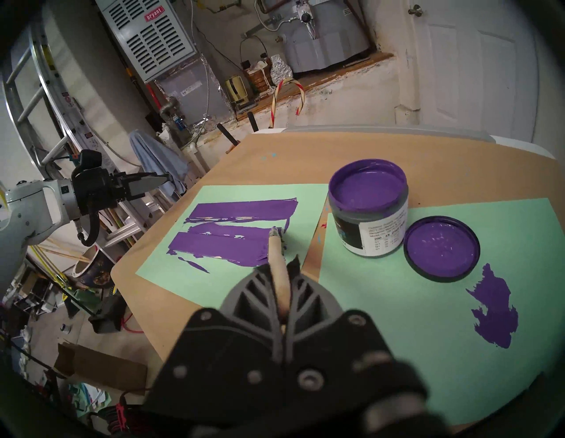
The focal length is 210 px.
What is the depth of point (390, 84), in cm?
134.4
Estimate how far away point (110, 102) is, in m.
1.133
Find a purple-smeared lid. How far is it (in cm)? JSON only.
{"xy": [442, 248], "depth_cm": 19.2}
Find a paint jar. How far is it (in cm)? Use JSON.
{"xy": [367, 197], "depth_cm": 19.6}
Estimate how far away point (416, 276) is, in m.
0.190
